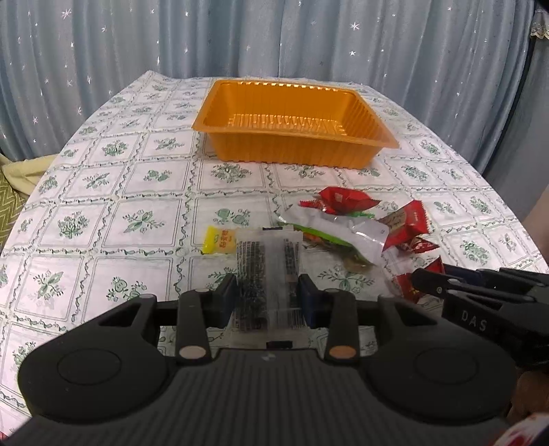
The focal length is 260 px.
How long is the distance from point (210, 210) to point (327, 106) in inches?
12.61

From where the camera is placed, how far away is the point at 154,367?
0.051 metres

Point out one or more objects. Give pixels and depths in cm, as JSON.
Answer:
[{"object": "little yellow candy", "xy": [220, 240], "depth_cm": 24.9}, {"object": "orange tray", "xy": [292, 148], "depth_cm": 32.2}, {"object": "tablecloth", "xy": [113, 220], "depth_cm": 25.6}]

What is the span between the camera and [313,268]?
234mm

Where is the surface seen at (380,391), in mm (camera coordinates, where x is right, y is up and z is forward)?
(25, -39, 43)

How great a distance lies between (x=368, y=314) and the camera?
9.0 centimetres

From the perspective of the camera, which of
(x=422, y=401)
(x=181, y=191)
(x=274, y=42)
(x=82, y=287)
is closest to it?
(x=422, y=401)

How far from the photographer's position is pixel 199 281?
0.215 metres

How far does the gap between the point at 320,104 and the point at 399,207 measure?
0.841 feet

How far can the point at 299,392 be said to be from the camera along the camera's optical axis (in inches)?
1.83

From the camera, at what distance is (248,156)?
0.337 meters

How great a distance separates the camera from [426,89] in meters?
0.798

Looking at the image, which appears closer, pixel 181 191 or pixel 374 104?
pixel 181 191

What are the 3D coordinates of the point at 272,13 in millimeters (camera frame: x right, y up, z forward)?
(13, 608, 588)

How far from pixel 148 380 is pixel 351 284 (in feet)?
0.676

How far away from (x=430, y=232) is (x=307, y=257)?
171mm

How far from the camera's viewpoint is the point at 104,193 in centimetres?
28.8

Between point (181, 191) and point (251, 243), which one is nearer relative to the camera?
point (251, 243)
